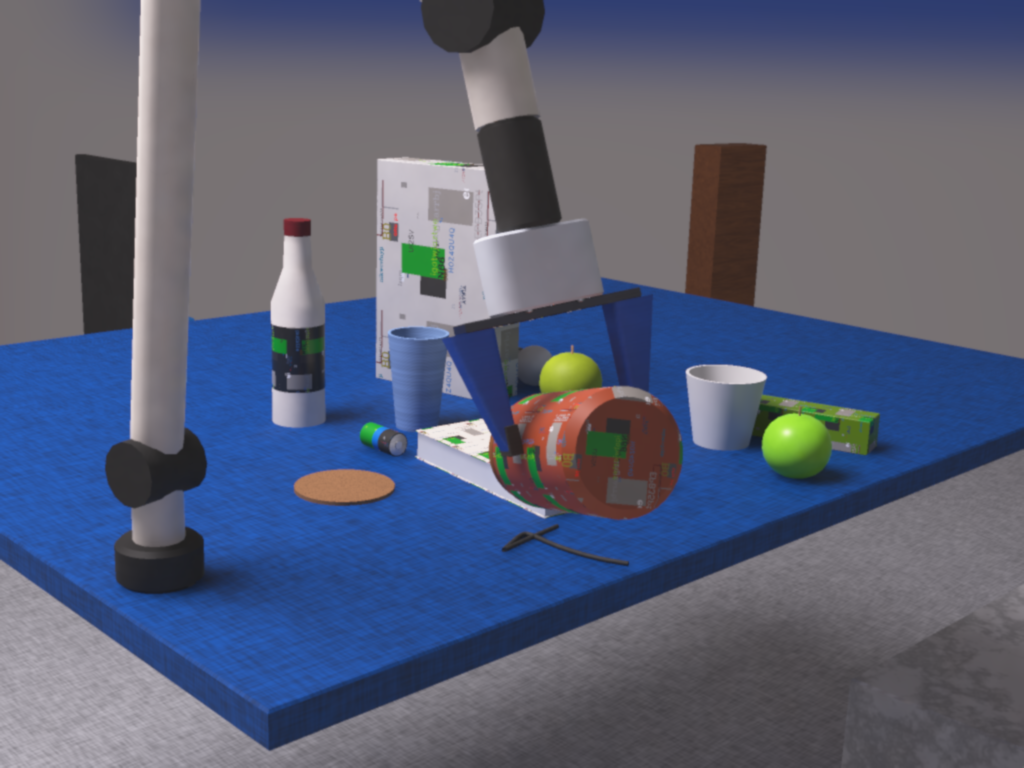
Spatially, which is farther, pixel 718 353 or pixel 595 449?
pixel 718 353

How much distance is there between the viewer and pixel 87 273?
468.9 cm

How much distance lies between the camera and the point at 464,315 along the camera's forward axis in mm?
1580

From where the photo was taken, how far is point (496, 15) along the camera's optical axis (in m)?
0.75

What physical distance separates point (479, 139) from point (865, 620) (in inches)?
105.55

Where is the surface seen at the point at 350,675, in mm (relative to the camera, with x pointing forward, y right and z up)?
(882, -111, -200)

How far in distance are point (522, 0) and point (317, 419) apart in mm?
780

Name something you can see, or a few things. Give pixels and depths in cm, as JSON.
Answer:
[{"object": "jar", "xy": [592, 452], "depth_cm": 71.5}, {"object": "battery", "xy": [383, 439], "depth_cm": 135.7}]

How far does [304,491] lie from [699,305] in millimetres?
1185

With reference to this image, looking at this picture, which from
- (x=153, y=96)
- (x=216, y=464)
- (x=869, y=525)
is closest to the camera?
(x=153, y=96)

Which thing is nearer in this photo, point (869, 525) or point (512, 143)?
point (512, 143)

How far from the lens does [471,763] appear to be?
2491 millimetres

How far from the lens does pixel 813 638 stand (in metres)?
3.08

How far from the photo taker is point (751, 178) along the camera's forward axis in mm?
4429

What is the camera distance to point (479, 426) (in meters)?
1.38

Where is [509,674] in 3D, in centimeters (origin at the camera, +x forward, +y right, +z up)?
(285.4, -0.6, -64.4)

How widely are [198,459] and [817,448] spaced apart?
2.057 ft

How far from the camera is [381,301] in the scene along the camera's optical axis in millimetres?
1657
